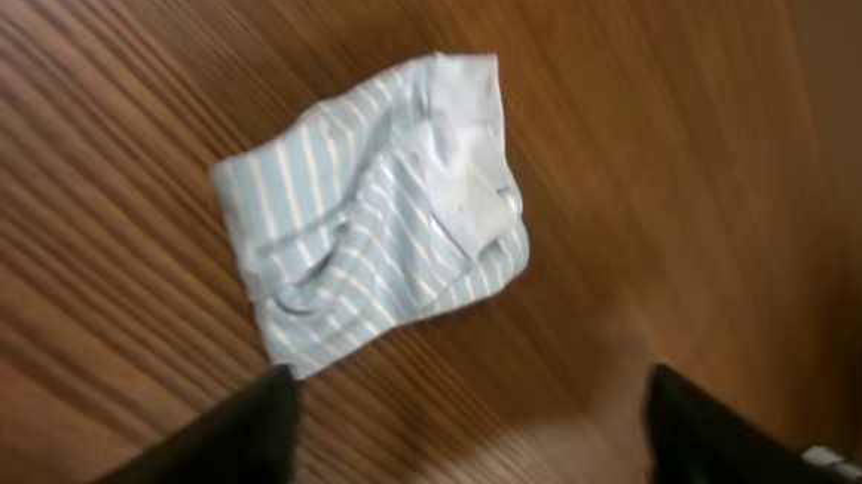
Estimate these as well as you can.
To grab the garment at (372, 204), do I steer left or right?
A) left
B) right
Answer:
A) left
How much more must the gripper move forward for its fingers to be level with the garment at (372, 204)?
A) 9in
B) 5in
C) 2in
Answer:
B) 5in
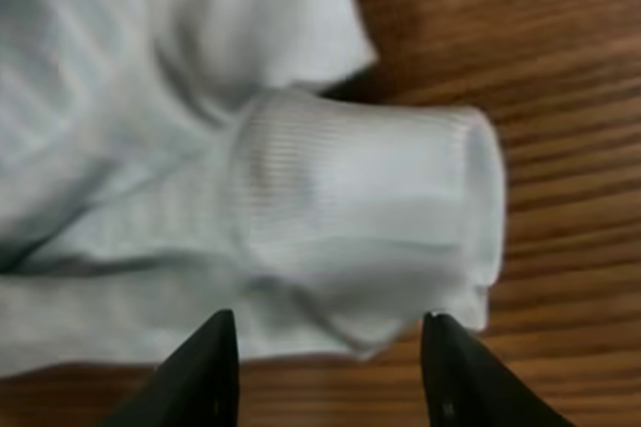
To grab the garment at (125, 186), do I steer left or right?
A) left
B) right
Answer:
A) left
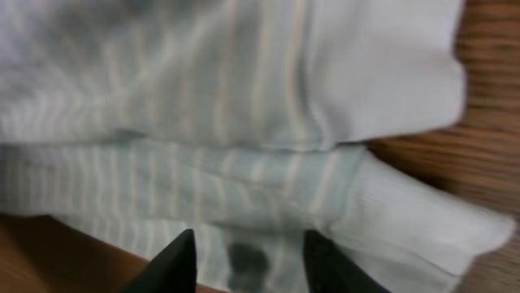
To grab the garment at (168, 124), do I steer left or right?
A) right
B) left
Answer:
B) left
